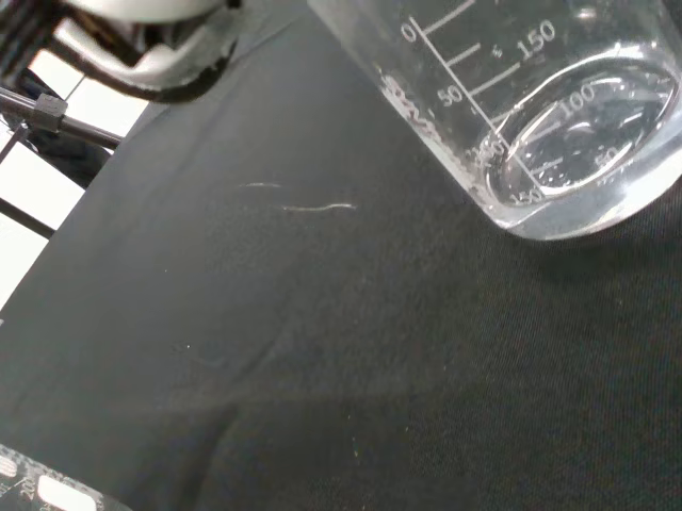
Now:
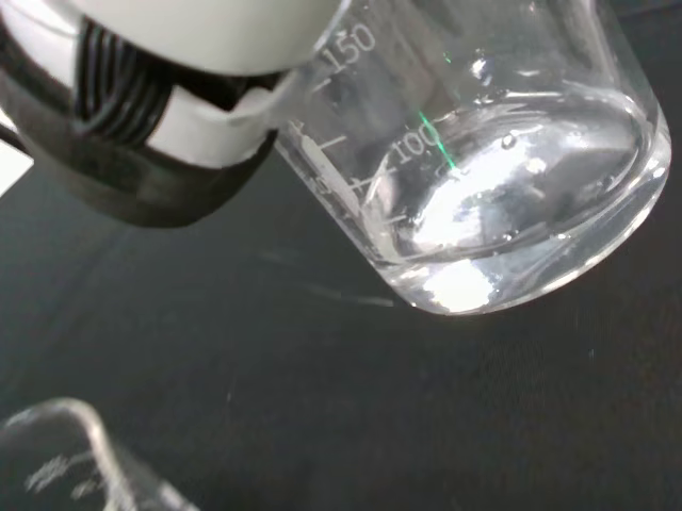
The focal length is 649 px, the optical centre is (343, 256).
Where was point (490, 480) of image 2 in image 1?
[405, 397]
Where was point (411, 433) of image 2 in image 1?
[336, 352]
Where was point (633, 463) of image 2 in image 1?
[581, 346]
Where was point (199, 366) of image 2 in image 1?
[175, 315]
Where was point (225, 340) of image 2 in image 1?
[200, 282]
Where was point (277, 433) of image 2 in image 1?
[218, 374]
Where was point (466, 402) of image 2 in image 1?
[397, 302]
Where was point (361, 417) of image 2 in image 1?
[293, 342]
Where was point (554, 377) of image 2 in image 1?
[501, 247]
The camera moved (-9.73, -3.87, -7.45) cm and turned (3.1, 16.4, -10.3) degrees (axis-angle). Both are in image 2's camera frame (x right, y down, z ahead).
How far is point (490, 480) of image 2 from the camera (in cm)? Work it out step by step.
In image 1: (405, 397)
Lens distortion: small
Without the rotation = (405, 397) rotated by (-3.1, -16.4, 10.3) degrees = (187, 430)
Shift in x = 187 - 490 = -303 px
Pixels from centre = 187 - 343 = -156 px
Depth = (focal length × move right - pixels from centre × move ahead) / shift = (649 × (-9.73) - (-156) × (-7.45)) / (-303) = (-6314.77 - 1162.2) / (-303) = -7476.97 / (-303) = 24.7 cm
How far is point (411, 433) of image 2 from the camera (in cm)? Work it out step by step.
In image 1: (336, 352)
Lens distortion: small
Without the rotation = (336, 352) rotated by (-3.1, -16.4, 10.3) degrees = (122, 374)
Shift in x = 122 - 411 = -289 px
Pixels from centre = 122 - 343 = -221 px
Depth = (focal length × move right - pixels from centre × move ahead) / shift = (649 × (-9.73) - (-221) × (-7.45)) / (-289) = (-6314.77 - 1646.45) / (-289) = -7961.22 / (-289) = 27.5 cm
